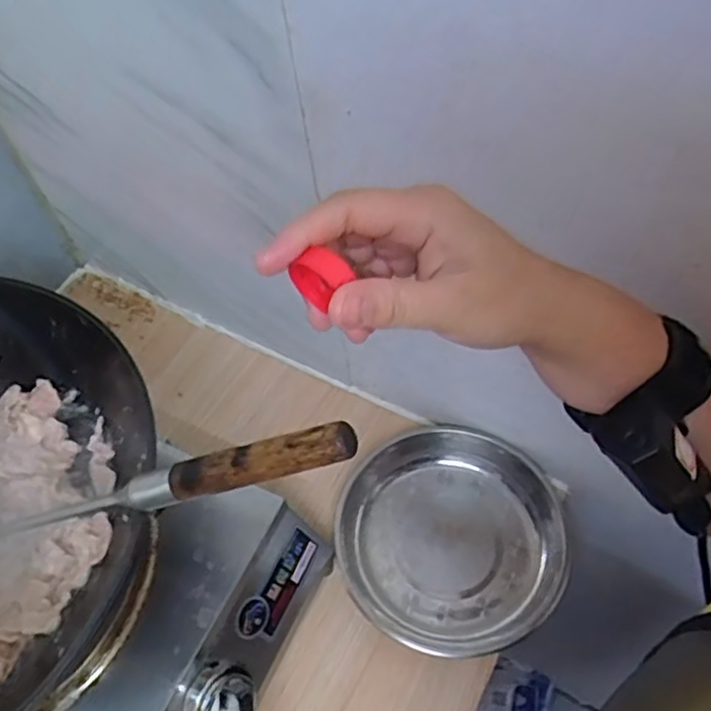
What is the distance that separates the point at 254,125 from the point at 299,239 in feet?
0.877

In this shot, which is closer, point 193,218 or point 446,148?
point 446,148

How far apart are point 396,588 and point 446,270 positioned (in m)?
0.428

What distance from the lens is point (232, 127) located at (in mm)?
512

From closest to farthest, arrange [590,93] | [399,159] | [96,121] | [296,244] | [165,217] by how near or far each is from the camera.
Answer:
1. [296,244]
2. [590,93]
3. [399,159]
4. [96,121]
5. [165,217]

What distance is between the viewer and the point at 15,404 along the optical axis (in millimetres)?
519

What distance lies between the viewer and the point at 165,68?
50.2cm

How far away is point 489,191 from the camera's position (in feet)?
1.406

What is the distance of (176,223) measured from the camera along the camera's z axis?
0.671m

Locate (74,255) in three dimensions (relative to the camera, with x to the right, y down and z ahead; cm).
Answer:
(-36.7, -13.1, 86.3)

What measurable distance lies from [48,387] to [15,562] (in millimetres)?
133

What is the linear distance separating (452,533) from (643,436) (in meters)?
0.383

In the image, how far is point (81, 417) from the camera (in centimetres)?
51.8

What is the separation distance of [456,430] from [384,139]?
0.343 metres

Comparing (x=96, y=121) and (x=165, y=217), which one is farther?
(x=165, y=217)

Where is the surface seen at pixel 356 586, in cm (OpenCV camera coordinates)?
(0.1, 21.2, 60.6)

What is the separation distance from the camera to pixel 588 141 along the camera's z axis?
374 millimetres

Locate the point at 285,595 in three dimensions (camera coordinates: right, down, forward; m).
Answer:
(-0.059, 0.203, 0.560)

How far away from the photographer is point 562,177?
400 mm

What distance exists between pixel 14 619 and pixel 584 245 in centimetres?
44.8

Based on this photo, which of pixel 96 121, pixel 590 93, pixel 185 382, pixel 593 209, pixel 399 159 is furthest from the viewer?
pixel 185 382

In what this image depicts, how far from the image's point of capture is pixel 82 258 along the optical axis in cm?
86.8

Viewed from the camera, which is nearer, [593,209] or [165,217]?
[593,209]
